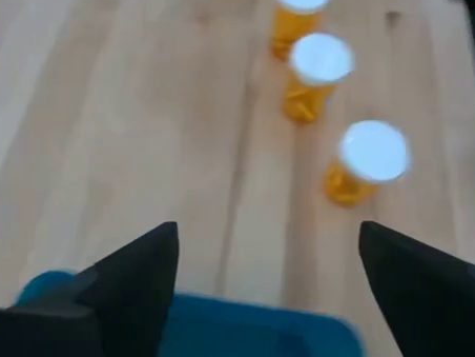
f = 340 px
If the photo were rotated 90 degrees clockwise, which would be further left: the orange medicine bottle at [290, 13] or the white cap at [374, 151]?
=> the white cap
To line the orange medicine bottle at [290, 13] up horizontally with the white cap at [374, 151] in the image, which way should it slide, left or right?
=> right
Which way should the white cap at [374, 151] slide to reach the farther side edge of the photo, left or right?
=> left
